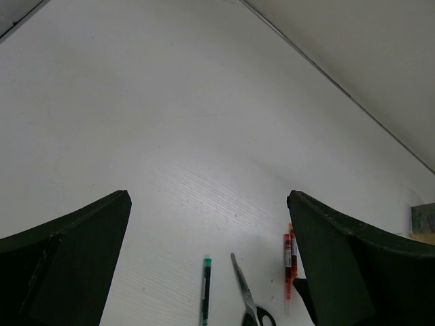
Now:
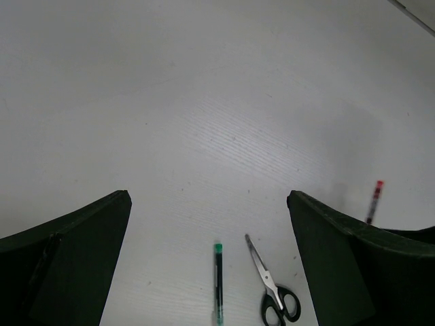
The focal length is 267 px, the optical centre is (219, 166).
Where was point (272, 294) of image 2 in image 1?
[252, 313]
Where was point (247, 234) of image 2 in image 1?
[232, 253]
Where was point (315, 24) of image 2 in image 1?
[289, 95]
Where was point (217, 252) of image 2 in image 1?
[207, 266]
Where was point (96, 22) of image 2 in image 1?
[130, 67]
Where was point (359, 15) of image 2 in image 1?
[320, 95]
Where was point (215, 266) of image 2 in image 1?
[204, 279]
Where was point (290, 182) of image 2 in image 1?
[269, 212]
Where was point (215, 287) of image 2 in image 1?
[202, 300]
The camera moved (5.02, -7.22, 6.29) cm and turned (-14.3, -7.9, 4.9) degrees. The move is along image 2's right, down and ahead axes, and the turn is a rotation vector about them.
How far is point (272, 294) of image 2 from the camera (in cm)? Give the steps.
In image 1: (252, 313)
Lens distortion: small
Corrected for the turn = (252, 313) rotated by (14.3, 7.9, -4.9) degrees = (294, 234)
Shift in y = 234 - 294 = -60 px
Pixels from centre = 234 - 166 = 68 px
Depth = (focal length · move down - pixels from centre · move ahead) / shift = (267 · (-7.22) - 68 · 6.29) / (-60) = (-1927.74 - 427.72) / (-60) = -2355.46 / (-60) = 39.3 cm
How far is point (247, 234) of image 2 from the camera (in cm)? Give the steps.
In image 1: (232, 253)
Lens distortion: small
Corrected for the turn = (232, 253) rotated by (14.3, 7.9, -4.9) degrees = (272, 181)
Shift in y = 181 - 234 = -53 px
Pixels from centre = 181 - 166 = 15 px
Depth = (focal length · move down - pixels from centre · move ahead) / shift = (267 · (-7.22) - 15 · 6.29) / (-53) = (-1927.74 - 94.35) / (-53) = -2022.09 / (-53) = 38.2 cm
